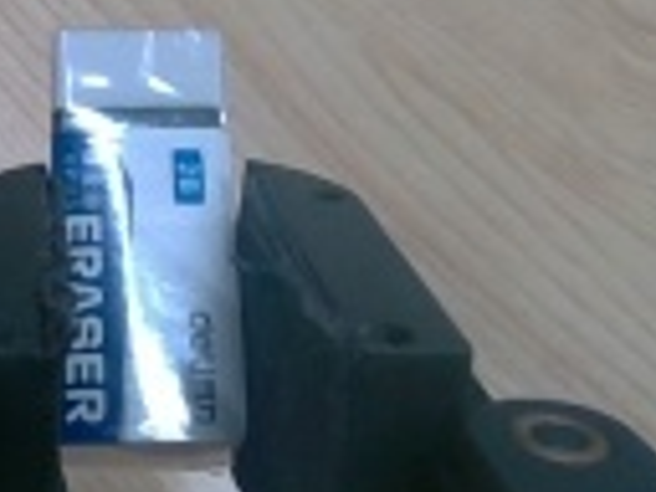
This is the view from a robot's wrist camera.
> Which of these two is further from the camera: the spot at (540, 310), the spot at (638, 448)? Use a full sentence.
Of the spot at (540, 310) and the spot at (638, 448), the one farther from the camera is the spot at (540, 310).
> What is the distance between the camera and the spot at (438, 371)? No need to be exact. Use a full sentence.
Measured from the camera, the spot at (438, 371) is 3 inches away.
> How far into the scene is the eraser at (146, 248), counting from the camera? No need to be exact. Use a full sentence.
In camera coordinates, the eraser at (146, 248) has a depth of 4 inches.
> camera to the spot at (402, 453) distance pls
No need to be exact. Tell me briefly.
The depth of the spot at (402, 453) is 3 inches.
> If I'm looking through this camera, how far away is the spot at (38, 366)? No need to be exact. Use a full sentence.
The picture puts the spot at (38, 366) at a depth of 3 inches.
